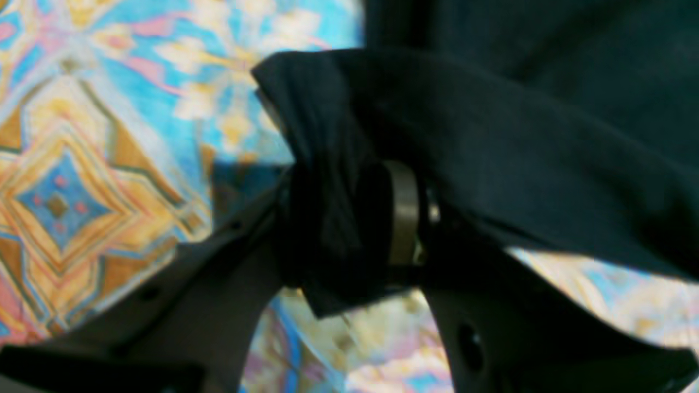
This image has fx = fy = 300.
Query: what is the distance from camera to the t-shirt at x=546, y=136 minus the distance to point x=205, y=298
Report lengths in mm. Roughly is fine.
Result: The gap is 56mm.
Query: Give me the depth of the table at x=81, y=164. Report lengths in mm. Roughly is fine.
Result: It's roughly 115mm from the lens.
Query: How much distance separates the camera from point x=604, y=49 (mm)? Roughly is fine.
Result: Close to 113mm.
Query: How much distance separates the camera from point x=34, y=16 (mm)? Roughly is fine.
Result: About 105mm from the camera.
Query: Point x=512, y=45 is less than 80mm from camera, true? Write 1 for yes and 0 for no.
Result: 0
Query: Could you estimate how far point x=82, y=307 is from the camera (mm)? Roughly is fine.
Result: Roughly 124mm.
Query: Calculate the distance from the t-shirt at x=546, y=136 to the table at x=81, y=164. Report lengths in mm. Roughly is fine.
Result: I'd say 184mm.
